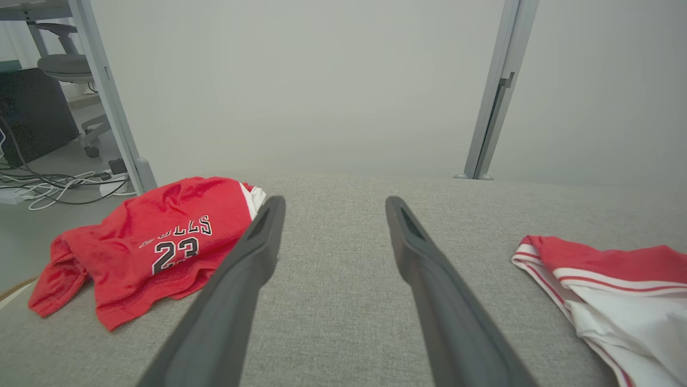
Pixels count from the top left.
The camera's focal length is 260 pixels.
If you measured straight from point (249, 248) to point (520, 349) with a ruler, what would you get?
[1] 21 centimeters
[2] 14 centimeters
[1] 21 centimeters
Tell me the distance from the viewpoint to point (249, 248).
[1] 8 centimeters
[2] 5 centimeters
[1] 8 centimeters
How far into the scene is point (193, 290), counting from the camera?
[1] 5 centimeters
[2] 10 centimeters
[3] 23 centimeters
[3] 23 centimeters
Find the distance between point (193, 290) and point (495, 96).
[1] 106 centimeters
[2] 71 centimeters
[2] 71 centimeters
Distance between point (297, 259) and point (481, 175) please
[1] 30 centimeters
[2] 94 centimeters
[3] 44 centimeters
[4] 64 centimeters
[4] 64 centimeters
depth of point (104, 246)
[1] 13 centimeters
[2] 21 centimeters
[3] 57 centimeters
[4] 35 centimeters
[2] 21 centimeters
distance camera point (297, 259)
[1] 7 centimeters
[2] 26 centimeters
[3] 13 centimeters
[2] 26 centimeters
